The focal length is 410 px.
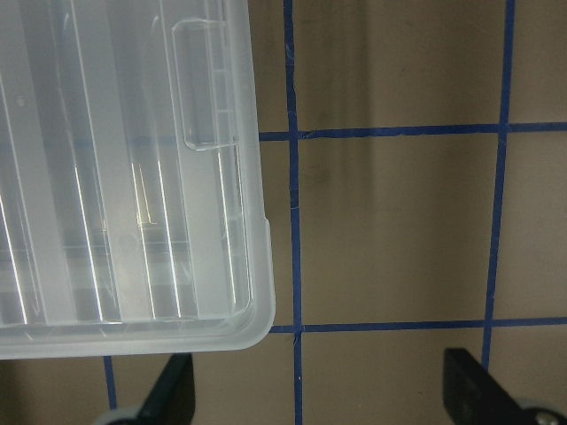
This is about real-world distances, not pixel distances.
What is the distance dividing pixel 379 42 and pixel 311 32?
75mm

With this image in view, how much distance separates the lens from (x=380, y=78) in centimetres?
45.2

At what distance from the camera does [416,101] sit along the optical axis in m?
0.46

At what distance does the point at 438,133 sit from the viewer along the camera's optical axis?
1.520 ft

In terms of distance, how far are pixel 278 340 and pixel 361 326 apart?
10.4 centimetres

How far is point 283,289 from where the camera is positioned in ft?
1.65

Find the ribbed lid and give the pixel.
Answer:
[133, 176]

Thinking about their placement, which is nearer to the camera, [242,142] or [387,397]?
[242,142]

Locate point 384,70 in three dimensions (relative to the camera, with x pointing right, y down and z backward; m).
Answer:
(0.109, -0.156, -0.450)

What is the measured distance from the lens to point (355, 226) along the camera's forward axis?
1.592 ft

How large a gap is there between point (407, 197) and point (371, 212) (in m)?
0.04

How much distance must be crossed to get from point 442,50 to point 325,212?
217mm

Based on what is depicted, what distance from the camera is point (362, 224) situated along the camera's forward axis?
1.590 feet

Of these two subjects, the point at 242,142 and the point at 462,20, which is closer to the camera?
the point at 242,142

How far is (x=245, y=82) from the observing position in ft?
1.00

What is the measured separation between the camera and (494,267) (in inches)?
19.46

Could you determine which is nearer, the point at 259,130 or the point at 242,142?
the point at 242,142

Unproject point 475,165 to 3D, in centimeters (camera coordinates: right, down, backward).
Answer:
(21.7, -5.4, -47.0)
